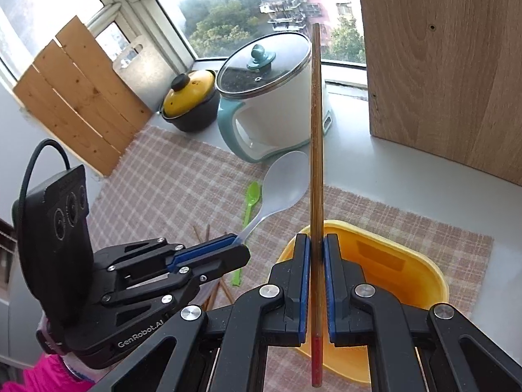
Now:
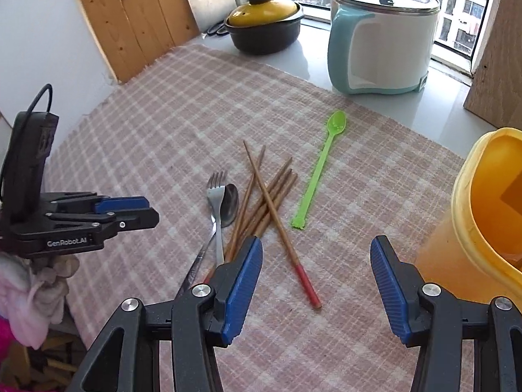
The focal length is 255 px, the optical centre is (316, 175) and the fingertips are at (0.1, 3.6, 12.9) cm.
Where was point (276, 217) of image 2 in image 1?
[221, 281]
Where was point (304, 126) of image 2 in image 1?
[232, 200]
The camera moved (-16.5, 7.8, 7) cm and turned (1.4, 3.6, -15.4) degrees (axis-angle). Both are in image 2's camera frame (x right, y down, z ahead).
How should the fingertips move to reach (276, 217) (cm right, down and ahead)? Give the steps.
Same point in image 1: (221, 281)
Lens distortion: too large to triangulate
Depth by eye ≈ 26.7 cm
Right of the camera = (x - centre x) * depth / focal length = (276 - 316) * 26.7 / 255 = -4.2 cm
Down from the camera = (y - centre y) * depth / focal length = (217 - 175) * 26.7 / 255 = 4.4 cm
From the fingertips = (right, down, depth) - fingertips = (-4.2, 4.4, 26.7) - (0.1, 3.6, 12.9) = (-4.3, 0.8, 13.8) cm
Between the fingers? no
